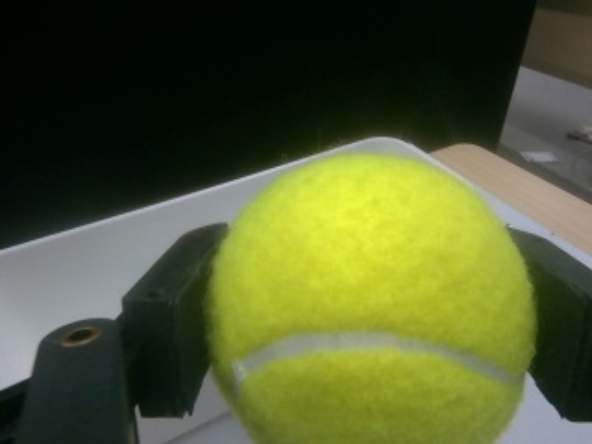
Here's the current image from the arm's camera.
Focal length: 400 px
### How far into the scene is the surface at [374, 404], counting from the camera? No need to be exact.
around 6 cm

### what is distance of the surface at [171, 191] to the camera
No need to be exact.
around 121 cm

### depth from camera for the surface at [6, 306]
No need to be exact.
around 23 cm

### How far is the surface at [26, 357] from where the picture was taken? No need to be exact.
around 24 cm

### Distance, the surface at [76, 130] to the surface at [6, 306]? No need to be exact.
around 89 cm

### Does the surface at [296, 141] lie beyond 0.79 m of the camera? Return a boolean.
true

